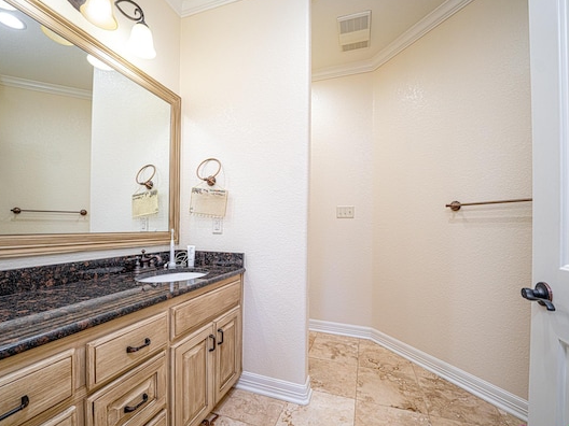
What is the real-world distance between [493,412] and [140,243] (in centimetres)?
235

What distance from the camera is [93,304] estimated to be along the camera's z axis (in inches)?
31.8

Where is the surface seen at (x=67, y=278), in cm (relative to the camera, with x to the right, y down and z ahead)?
(-103, 31, 111)

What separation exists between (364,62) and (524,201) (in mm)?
1773

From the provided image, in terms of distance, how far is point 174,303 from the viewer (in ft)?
3.36

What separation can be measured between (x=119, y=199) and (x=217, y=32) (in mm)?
1355

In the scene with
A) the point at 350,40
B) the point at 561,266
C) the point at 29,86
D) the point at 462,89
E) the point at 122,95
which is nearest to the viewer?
the point at 561,266

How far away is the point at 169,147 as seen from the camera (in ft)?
5.58

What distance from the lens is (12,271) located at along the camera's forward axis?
0.94 m

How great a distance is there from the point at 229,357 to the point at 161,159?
1353mm

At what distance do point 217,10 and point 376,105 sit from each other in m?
1.54

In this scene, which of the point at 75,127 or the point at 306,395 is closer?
the point at 75,127

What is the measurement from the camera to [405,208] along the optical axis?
82.1 inches

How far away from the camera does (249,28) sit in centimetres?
168

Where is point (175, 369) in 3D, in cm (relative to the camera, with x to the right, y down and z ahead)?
(-47, 67, 101)

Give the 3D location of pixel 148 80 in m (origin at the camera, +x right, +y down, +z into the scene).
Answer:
(-0.88, -0.86, 1.56)

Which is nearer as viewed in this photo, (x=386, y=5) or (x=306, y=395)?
(x=306, y=395)

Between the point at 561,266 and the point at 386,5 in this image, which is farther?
the point at 386,5

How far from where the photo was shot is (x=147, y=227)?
5.11 feet

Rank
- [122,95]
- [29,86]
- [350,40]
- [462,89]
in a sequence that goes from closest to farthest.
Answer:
1. [29,86]
2. [122,95]
3. [462,89]
4. [350,40]

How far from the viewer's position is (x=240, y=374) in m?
1.58

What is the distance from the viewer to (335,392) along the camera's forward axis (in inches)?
62.3

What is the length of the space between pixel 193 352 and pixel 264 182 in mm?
1030
